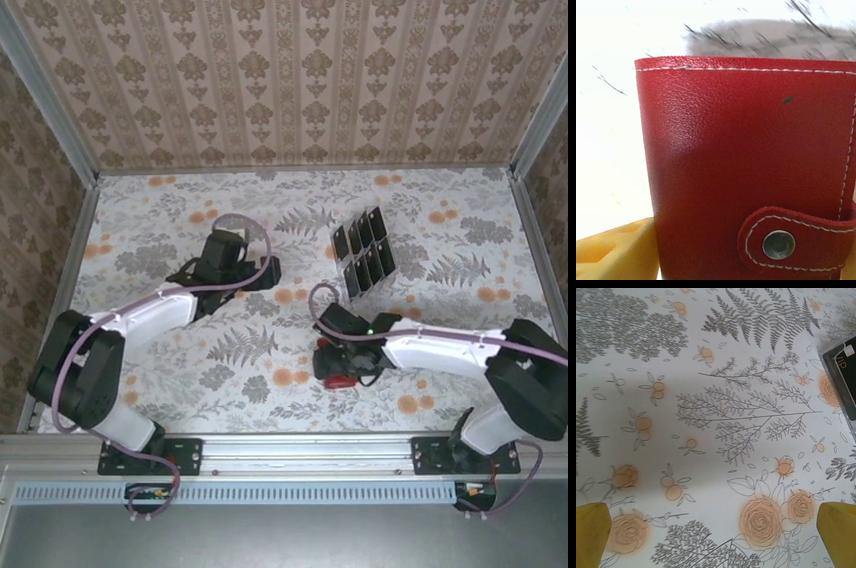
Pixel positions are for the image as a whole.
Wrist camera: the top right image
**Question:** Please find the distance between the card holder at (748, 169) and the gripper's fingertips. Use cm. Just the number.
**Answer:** 3.9

